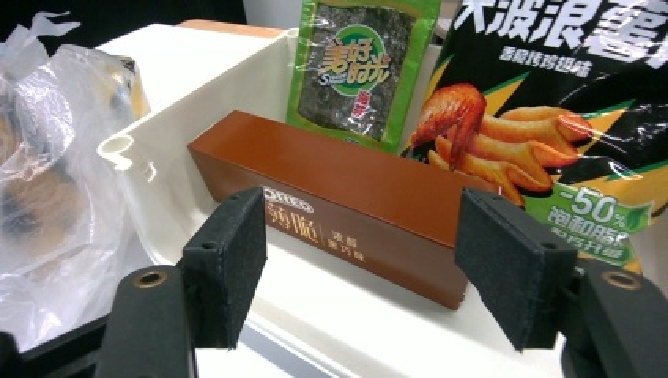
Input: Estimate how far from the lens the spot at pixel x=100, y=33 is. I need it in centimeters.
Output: I'd estimate 123.8 centimeters.
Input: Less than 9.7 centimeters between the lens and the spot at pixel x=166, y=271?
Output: yes
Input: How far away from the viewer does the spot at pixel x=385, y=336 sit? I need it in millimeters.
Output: It's roughly 175 millimeters from the lens.
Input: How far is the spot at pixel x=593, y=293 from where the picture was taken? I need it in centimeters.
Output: It's roughly 6.1 centimeters from the lens.
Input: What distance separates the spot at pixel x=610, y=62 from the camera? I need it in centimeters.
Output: 14.0 centimeters from the camera.
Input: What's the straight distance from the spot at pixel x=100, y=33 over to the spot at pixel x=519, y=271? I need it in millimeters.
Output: Roughly 1578 millimeters in a straight line.
